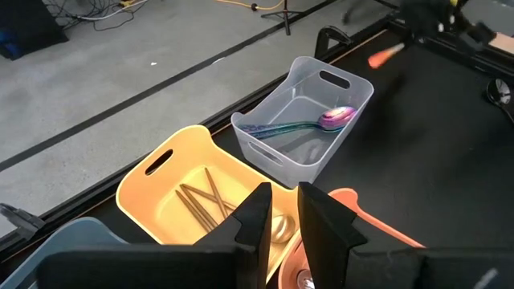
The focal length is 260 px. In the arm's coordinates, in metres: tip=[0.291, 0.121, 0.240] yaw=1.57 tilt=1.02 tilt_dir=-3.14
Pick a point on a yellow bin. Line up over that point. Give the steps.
Yellow bin: pixel (189, 189)
Spot straight below the gripper: below the image
Offset right in the image: about -0.114 m
Offset up in the image: about 0.136 m
Image right, in the arm's axes = (cos(yaw), sin(yaw)) = (cos(1.57), sin(1.57)) = (0.001, 1.000)
Image up, in the arm's axes = (-sin(yaw), cos(yaw)) = (-1.000, 0.001)
Move = offset right * image right + offset up * image up = -0.114 * (0.001, 1.000) + 0.136 * (-1.000, 0.001) = (-0.136, -0.114) m
New position = tip + move = (0.291, 0.121) + (-0.136, -0.114) = (0.155, 0.007) m
Length of the move = sqrt((-0.136)^2 + (-0.114)^2) = 0.177 m
Lined up before moving (within 0.02 m)? 0.177 >= 0.02, so no
